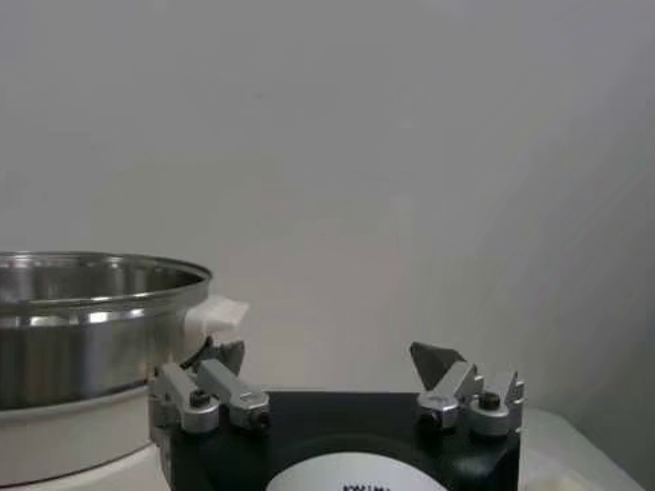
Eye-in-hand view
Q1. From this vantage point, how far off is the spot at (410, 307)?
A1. Approximately 0.740 meters.

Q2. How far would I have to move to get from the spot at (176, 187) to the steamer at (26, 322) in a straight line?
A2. About 0.445 meters apart.

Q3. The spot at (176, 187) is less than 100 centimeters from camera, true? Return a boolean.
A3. True

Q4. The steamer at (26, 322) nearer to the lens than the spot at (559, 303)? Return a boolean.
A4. True

